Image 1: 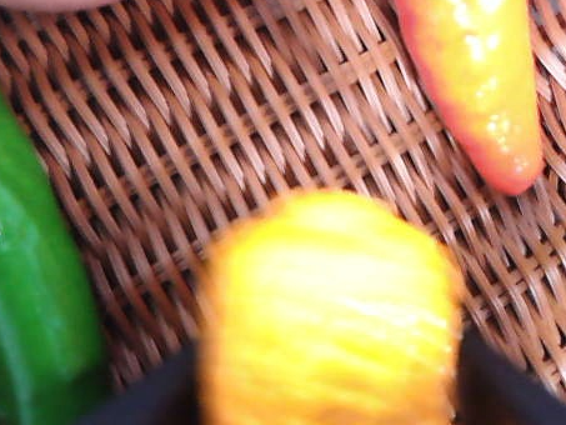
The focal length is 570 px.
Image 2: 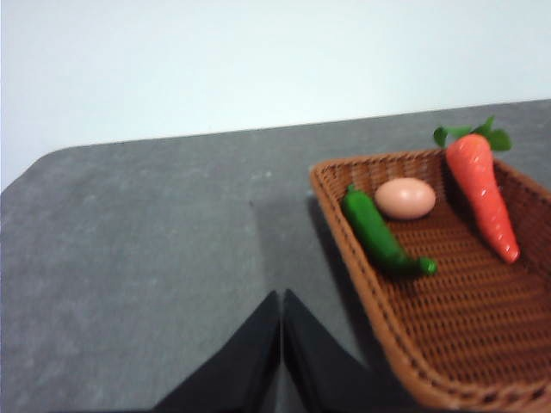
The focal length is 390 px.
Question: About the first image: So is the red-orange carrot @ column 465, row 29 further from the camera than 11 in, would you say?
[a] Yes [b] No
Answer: [b]

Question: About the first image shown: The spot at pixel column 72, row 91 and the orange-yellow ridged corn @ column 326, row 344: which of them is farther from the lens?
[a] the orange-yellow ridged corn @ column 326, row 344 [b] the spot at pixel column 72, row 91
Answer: [b]

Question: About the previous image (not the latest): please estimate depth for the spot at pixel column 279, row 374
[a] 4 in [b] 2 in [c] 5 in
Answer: [a]

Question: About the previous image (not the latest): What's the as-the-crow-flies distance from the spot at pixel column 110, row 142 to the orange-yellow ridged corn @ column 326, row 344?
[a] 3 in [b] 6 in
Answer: [a]

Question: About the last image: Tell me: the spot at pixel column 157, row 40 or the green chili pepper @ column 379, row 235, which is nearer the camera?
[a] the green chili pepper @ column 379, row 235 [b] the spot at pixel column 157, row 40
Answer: [a]

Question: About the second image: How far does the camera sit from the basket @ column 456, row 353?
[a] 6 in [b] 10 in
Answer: [b]

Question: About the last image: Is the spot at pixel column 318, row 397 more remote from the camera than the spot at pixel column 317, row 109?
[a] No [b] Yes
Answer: [a]

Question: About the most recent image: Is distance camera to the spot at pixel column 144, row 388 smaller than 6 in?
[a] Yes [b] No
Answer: [b]

